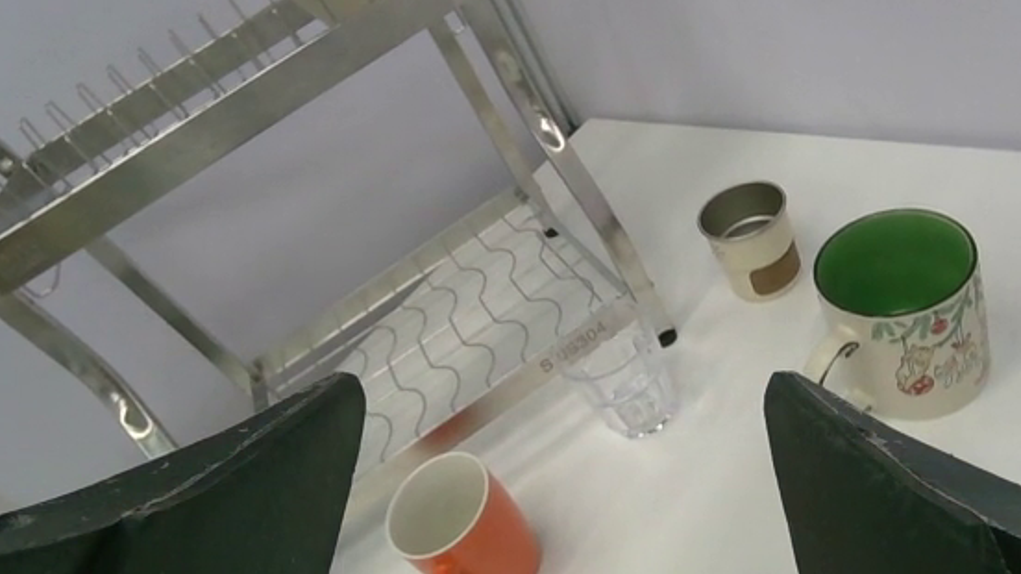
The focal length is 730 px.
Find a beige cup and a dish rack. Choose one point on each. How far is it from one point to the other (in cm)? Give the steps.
Beige cup: pixel (748, 226), depth ~ 64.9 cm
Dish rack: pixel (446, 336), depth ~ 72.9 cm
Offset in the image plane ~ 30.2 cm
Depth offset = 72.9 - 64.9 = 8.0 cm
Total distance = sqrt(offset in the image plane**2 + depth offset**2) = sqrt(30.2**2 + 8.0**2) = 31.2 cm
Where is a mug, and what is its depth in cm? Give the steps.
Pixel: (899, 286)
Edges: (897, 210), (897, 417)
Span in the image = 417 - 210 = 207 px
Physical span ~ 14.4 cm
Distance = focal length * physical span / span in the image = 730 * 14.4 / 207 = 50.8 cm
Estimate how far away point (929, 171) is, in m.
0.68
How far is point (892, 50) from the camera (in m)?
0.67
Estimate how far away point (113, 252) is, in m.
0.66
